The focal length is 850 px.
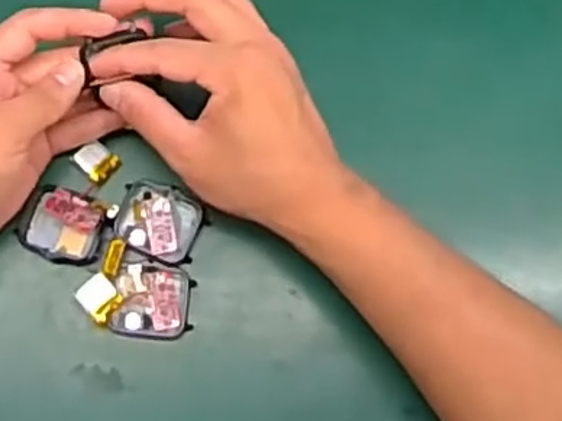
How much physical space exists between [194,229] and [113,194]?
1.94 inches

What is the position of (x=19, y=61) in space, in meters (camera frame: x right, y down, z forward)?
(-0.132, -0.075, 0.415)

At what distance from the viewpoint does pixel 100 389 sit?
444 millimetres

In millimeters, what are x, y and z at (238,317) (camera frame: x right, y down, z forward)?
(-24, 57, 461)

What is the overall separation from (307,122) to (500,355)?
0.136 m

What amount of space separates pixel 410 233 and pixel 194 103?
0.120 meters

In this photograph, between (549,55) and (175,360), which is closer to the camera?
(175,360)

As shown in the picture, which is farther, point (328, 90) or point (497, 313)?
point (328, 90)

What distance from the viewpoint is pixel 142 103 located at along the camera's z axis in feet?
1.341

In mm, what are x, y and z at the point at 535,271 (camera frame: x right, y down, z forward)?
(137, 32, 499)

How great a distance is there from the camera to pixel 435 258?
41.7 centimetres

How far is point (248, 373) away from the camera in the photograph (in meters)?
0.457

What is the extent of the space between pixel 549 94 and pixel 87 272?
0.988 ft

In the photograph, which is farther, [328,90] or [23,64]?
[328,90]

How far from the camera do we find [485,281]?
426mm

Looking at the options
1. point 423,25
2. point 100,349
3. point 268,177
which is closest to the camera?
point 268,177

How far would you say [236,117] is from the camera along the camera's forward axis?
1.280 feet

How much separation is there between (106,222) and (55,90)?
0.254 ft

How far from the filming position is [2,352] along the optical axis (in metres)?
0.437

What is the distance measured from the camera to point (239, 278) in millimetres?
464

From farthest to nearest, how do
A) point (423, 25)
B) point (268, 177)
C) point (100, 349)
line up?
point (423, 25) → point (100, 349) → point (268, 177)

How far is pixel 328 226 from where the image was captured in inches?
15.96

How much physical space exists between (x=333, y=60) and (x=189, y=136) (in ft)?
0.513
